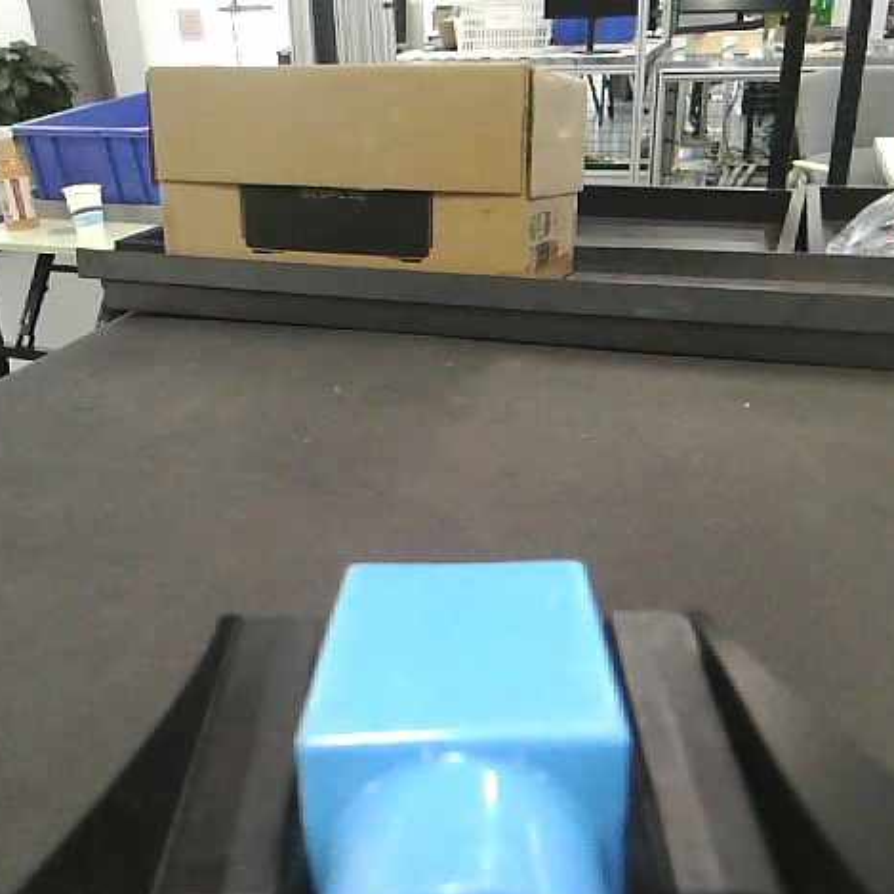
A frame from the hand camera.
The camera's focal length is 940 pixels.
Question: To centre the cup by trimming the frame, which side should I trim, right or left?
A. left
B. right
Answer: B.

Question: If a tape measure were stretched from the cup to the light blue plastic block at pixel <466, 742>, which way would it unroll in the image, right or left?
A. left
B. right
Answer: B.

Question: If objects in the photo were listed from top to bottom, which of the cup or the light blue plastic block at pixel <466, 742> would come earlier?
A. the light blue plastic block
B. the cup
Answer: B.

